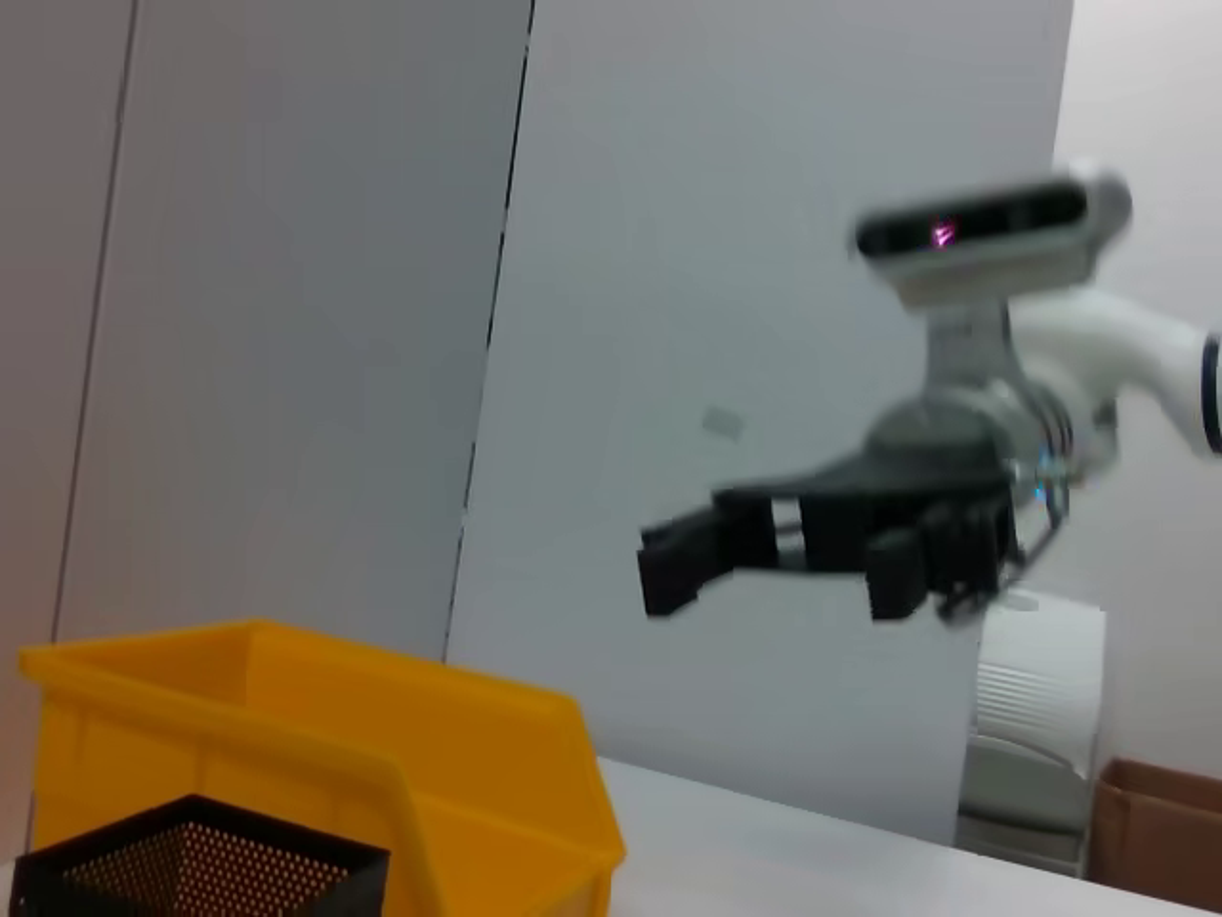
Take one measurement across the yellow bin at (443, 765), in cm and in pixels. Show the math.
Physical size ≈ 23.6 cm
Opposite edges: (43, 714), (615, 823)
Apparent size = √((615 − 43)² + (823 − 714)²) = 582 px
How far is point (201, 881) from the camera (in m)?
0.354
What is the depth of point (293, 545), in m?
0.711
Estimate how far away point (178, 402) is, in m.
0.601
